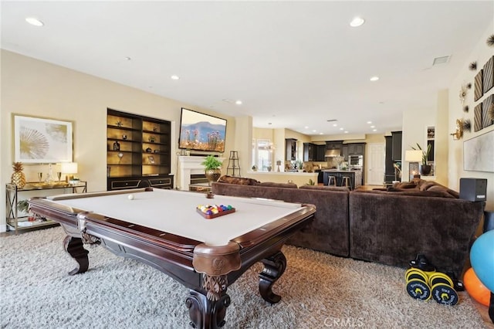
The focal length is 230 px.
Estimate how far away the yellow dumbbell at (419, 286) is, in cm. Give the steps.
Edges: (417, 268), (417, 299)
Physical span ≈ 25.6 cm
Span in pixels = 299 − 268 = 31 px
Distance from the camera = focal length × physical span / span in pixels = 230 × 25.6 / 31 = 189.9 cm
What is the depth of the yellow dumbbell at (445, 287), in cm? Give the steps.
Edges: (444, 273), (444, 304)
Physical span ≈ 25.0 cm
Span in pixels = 304 − 273 = 31 px
Distance from the camera = focal length × physical span / span in pixels = 230 × 25.0 / 31 = 185.5 cm
